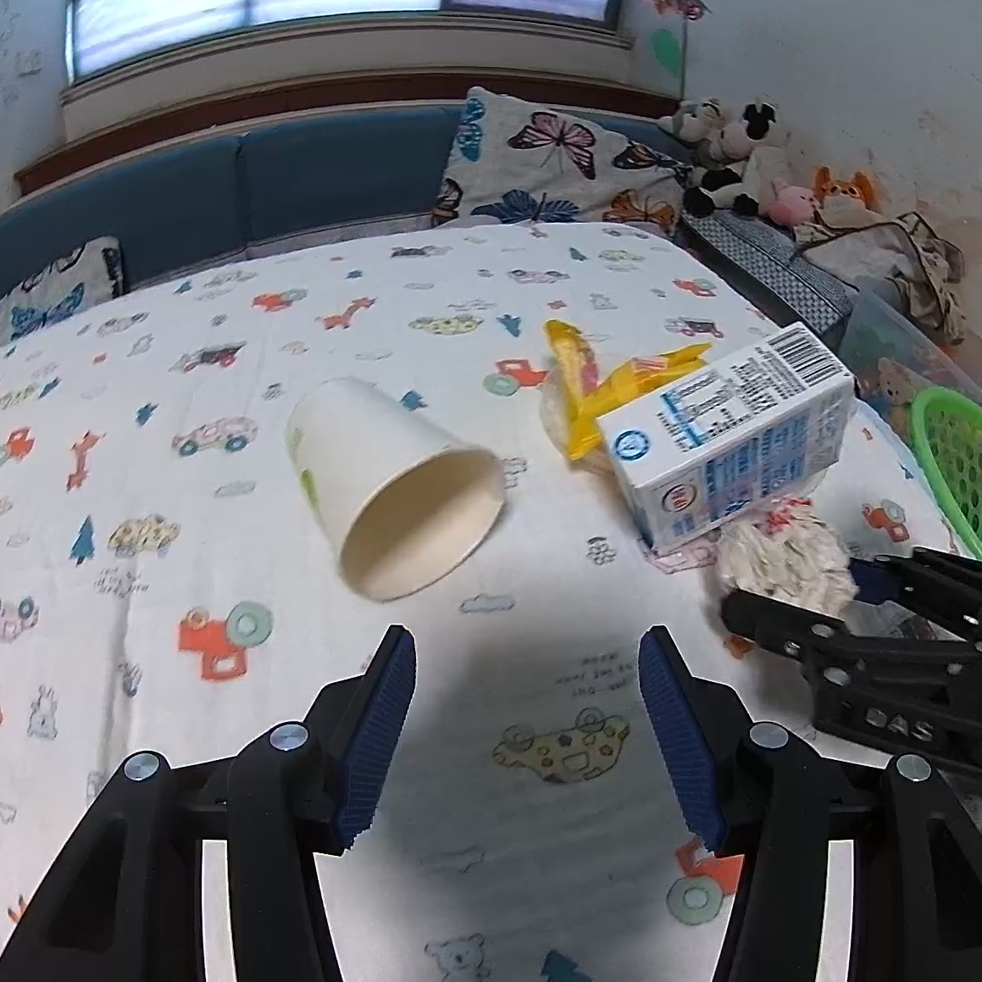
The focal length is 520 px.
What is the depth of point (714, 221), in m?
1.125
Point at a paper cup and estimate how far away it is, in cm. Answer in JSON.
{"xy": [404, 501], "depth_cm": 20.2}
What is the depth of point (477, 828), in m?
0.156
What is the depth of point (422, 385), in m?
0.302
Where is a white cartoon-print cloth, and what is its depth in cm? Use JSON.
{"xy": [89, 558], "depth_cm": 20.1}
